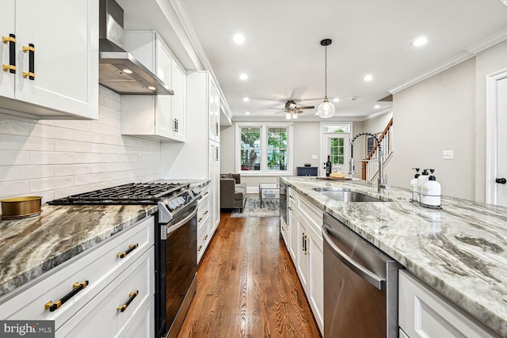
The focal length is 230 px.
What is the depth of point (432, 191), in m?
1.253
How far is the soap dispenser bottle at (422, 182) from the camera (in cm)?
144.6
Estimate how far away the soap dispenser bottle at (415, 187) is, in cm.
146.6
